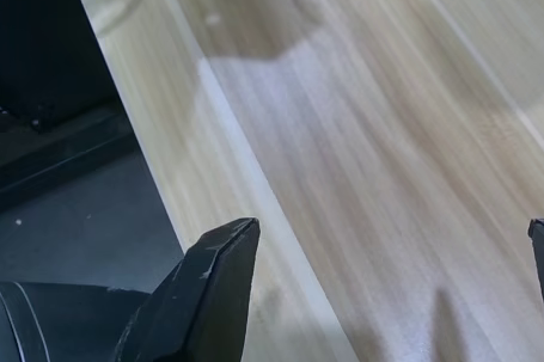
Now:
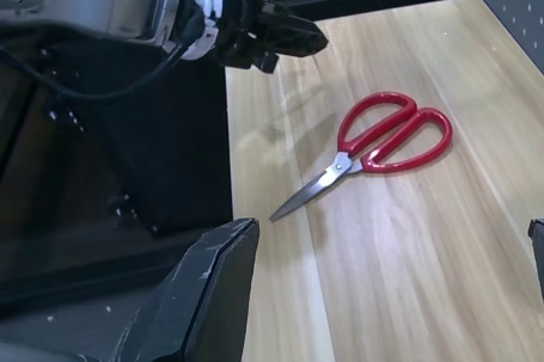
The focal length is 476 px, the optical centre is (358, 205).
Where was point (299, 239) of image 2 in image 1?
[206, 90]
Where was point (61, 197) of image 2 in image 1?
out of view
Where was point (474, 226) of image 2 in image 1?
[406, 32]
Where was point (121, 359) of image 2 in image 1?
on the gripper
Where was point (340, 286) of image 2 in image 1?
[269, 133]
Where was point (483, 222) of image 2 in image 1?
[416, 25]
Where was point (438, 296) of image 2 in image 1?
[382, 121]
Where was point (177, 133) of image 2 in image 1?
out of view
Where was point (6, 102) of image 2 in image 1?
out of view
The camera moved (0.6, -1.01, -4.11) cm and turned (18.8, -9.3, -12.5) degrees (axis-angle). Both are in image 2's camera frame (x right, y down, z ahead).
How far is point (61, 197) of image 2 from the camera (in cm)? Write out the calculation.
Same point in image 1: out of view, so can't triangulate
Depth by eye ~ 117.7 cm
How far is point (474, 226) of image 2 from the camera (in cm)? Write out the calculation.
Same point in image 1: (406, 32)
Lens distortion: small
Without the rotation = (406, 32) rotated by (-18.8, 9.3, 12.5) degrees = (500, 214)
Shift in x = 500 - 474 = 26 px
Pixels from centre = 500 - 358 = 142 px
Depth = (focal length * move right - pixels from centre * move ahead) / shift = (476 * 0.6 - 142 * (-4.11)) / 26 = (285.6 - (-583.62)) / 26 = 869.22 / 26 = 33.4 cm
